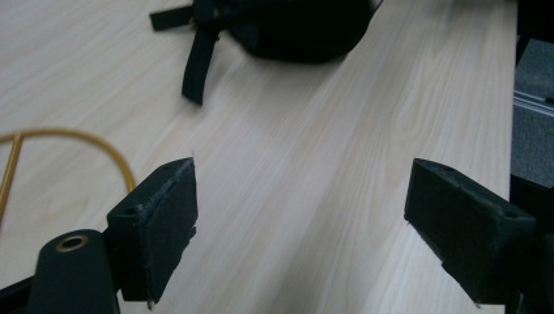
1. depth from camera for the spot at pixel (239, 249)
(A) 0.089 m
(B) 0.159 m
B
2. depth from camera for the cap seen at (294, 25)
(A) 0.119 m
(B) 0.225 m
B
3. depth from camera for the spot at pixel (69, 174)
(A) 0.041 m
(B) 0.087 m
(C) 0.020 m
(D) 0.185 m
D
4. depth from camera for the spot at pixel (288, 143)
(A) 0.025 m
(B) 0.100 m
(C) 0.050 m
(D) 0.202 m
D
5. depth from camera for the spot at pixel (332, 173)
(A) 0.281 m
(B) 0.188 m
B
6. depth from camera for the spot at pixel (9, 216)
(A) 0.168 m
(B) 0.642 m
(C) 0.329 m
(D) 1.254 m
A
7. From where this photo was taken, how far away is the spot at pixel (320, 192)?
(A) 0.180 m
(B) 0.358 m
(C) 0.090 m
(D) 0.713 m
A
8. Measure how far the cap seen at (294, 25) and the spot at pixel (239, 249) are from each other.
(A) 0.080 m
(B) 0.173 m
B
